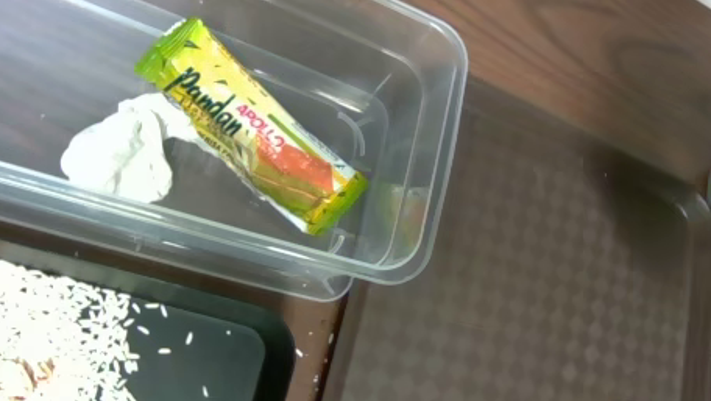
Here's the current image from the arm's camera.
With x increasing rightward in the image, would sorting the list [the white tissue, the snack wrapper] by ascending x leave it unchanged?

yes

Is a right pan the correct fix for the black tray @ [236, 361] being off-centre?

no

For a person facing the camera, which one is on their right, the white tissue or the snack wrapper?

the white tissue

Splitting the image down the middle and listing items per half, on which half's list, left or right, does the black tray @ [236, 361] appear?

left

